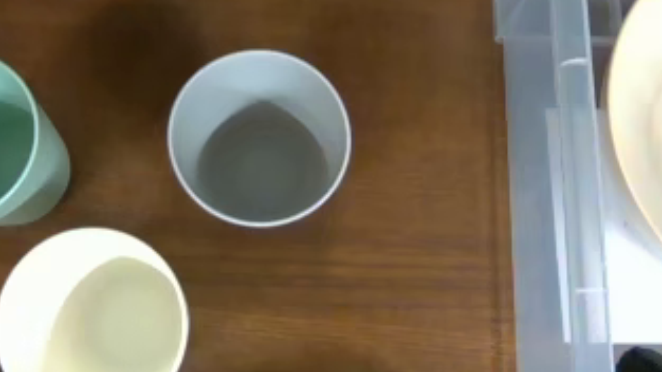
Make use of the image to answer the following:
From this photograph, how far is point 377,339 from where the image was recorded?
36.0 centimetres

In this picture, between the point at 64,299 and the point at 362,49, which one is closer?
the point at 64,299

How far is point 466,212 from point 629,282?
3.55 inches

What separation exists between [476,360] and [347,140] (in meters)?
0.15

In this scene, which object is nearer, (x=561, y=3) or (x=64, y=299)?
(x=561, y=3)

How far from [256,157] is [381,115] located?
73 millimetres

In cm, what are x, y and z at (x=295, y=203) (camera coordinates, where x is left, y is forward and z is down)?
(2.0, 36.8, 0.9)

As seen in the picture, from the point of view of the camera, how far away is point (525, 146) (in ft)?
1.18

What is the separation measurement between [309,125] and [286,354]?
0.12 metres

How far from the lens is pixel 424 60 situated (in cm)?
39.0

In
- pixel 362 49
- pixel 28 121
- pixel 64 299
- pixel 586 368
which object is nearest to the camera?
pixel 586 368

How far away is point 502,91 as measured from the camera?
39.1 centimetres

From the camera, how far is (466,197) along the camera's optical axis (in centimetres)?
37.7

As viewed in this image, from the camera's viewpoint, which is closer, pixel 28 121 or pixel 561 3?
pixel 561 3

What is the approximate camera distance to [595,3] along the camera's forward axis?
15.65 inches

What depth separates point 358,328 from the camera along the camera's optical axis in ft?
1.18

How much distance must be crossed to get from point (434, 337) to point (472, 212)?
69 millimetres

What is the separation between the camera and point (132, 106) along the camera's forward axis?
14.75 inches

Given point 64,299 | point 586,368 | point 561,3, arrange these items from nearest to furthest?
point 586,368, point 561,3, point 64,299

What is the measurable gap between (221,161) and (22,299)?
0.13 m

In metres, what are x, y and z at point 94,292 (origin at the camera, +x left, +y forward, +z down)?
(0.120, 0.345, 0.054)

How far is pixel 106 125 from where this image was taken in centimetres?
37.2

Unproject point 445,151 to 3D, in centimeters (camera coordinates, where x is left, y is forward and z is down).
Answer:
(-6.2, 38.1, -2.0)
